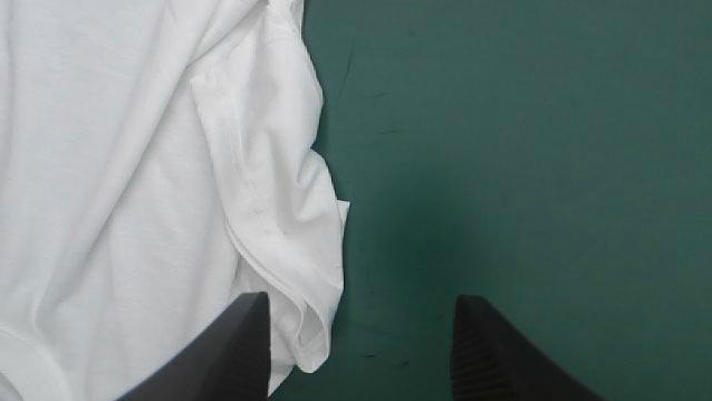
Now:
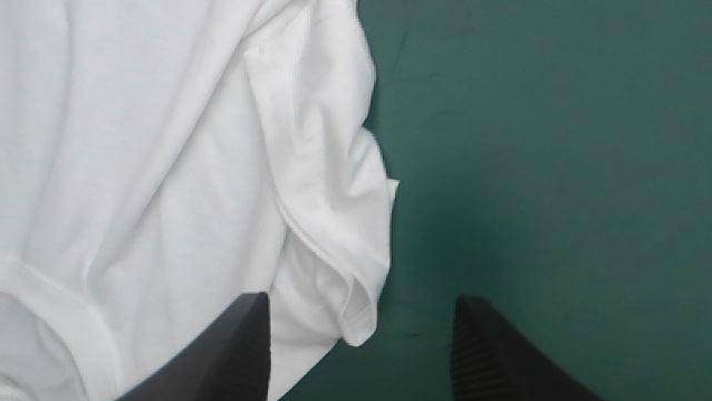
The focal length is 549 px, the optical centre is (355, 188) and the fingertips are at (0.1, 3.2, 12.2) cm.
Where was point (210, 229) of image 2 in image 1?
[161, 260]
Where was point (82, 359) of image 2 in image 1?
out of view
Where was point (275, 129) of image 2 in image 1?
[223, 156]
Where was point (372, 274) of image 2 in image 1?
[324, 298]
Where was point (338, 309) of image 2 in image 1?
[291, 336]
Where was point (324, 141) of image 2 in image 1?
[272, 166]
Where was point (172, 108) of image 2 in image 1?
[118, 138]
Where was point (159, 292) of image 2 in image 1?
[110, 327]
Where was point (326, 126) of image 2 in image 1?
[274, 152]
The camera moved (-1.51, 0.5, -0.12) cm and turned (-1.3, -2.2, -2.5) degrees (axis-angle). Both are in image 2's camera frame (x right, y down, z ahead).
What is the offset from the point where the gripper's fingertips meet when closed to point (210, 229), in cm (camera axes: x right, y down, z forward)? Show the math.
Same point in image 1: (161, 260)
Lens distortion: small
Without the rotation = (161, 260) rotated by (1.3, 2.2, 2.5) degrees = (182, 239)
Shift in x = 182 - 210 = -28 px
Pixels from centre = 182 - 355 = -173 px
Depth = (focal length * move right - pixels from centre * move ahead) / shift = (549 * (-1.51) - (-173) * (-0.12)) / (-28) = (-828.99 - 20.76) / (-28) = -849.75 / (-28) = 30.3 cm
Right of the camera = (x - centre x) * depth / focal length = (210 - 355) * 30.3 / 549 = -8.0 cm
Down from the camera = (y - centre y) * depth / focal length = (229 - 188) * 30.3 / 549 = 2.3 cm
From the fingertips = (right, down, depth) - fingertips = (-8.0, 2.3, 30.3) - (0.1, 3.2, 12.2) = (-8.1, -0.9, 18.1) cm
Is that point where the fingertips would close? no
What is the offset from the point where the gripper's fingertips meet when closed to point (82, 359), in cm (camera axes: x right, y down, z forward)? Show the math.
Same point in image 1: out of view, so can't triangulate
Estimated depth ≈ 32.2 cm
Right of the camera ≈ -15.8 cm
Down from the camera ≈ 9.9 cm
From the fingertips = (right, down, depth) - fingertips = (-15.8, 9.9, 32.2) - (0.1, 3.2, 12.2) = (-15.9, 6.7, 20.0) cm
Is that point where the fingertips would close? no
